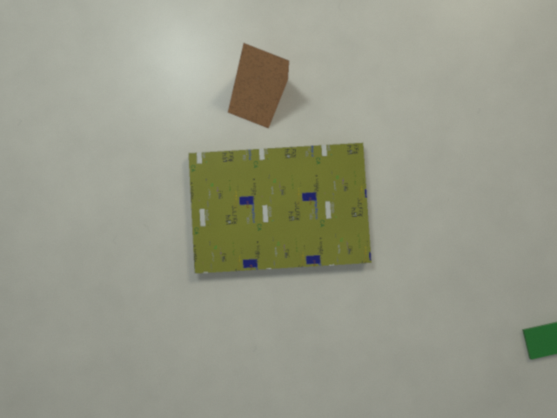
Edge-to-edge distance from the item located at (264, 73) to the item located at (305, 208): 2 centimeters
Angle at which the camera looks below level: 87°
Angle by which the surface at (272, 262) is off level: 0°
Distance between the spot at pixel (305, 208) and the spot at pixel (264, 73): 14 centimeters
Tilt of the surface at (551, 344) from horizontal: 0°
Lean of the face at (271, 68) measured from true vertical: 44°
